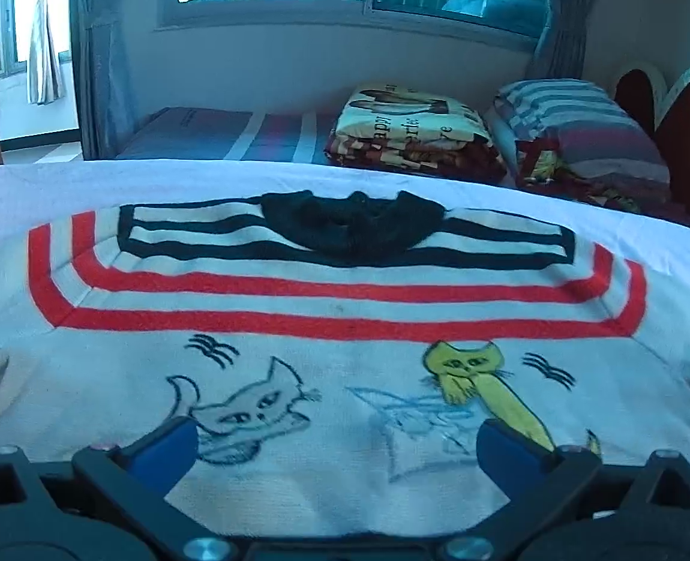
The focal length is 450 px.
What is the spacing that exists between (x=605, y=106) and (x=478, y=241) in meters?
1.29

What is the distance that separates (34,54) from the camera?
232.9 cm

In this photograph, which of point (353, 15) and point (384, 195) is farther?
point (353, 15)

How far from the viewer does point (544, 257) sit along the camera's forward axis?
330 millimetres

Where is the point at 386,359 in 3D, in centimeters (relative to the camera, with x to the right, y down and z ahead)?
(2.3, 4.3, 23.8)

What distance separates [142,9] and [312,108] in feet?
2.75

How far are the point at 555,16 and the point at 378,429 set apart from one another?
1881mm

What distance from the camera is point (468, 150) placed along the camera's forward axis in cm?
116.0

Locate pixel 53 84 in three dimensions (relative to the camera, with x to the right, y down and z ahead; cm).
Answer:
(-208.8, -147.1, 249.7)

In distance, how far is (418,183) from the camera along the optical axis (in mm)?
454

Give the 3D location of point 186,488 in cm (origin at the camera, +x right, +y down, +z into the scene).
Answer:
(-6.7, 8.6, 16.4)

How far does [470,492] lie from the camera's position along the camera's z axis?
170 millimetres

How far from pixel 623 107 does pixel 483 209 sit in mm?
1711

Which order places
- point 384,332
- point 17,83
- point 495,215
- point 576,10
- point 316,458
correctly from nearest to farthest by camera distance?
point 316,458 → point 384,332 → point 495,215 → point 576,10 → point 17,83

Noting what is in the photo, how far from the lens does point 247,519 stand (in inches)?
6.10

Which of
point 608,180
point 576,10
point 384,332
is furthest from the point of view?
point 576,10

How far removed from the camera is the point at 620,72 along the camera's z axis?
1522 millimetres

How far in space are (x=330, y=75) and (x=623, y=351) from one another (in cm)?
163.9

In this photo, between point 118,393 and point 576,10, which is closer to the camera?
point 118,393

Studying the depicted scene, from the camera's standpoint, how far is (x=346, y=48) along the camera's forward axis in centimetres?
158.0

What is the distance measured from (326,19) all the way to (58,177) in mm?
1447

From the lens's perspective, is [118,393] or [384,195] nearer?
[118,393]

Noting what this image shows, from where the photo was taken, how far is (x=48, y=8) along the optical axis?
2242 millimetres
